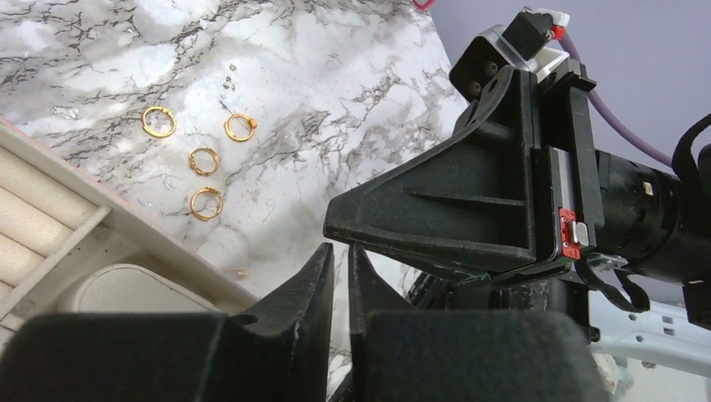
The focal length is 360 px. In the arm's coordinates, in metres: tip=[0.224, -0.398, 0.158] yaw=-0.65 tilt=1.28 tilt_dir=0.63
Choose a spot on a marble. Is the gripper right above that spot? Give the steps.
Marble: at (329, 67)
Going straight down, the gripper lands at: (341, 251)
Error right in the picture ≈ 0.100 m (as if seen from straight overhead; perspective puts the point's pixel left of the landing spot)
Error up in the picture ≈ 0.217 m
Picture right, in the arm's axes = (cos(yaw), sin(yaw)) = (cos(-0.65), sin(-0.65)) = (0.796, -0.605)
Picture up, in the arm's axes = (-sin(yaw), cos(yaw)) = (0.605, 0.796)
Move = error right × picture right + error up × picture up = 0.100 × (0.796, -0.605) + 0.217 × (0.605, 0.796) = (0.211, 0.112) m
New position = tip + move = (0.224, -0.398) + (0.211, 0.112) = (0.435, -0.286) m
Length of the move = √(0.211² + 0.112²) = 0.239 m
Lined up (within 0.02 m)? 0.239 ≥ 0.02, so no
